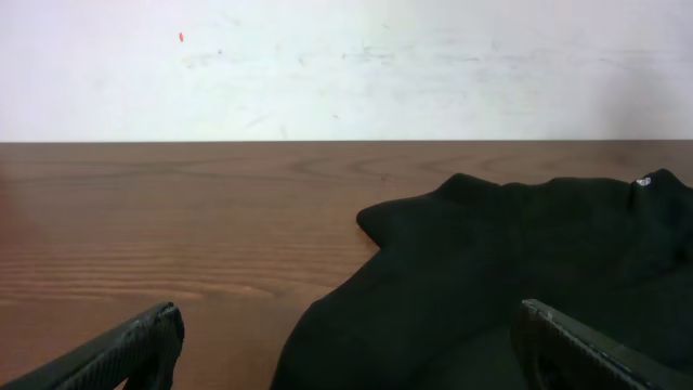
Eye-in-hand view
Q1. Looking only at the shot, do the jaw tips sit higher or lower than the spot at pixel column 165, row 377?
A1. higher

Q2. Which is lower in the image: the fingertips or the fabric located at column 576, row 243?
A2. the fingertips

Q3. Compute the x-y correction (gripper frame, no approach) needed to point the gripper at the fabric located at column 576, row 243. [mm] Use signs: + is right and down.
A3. (+252, +145)

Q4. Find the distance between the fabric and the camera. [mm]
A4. 386

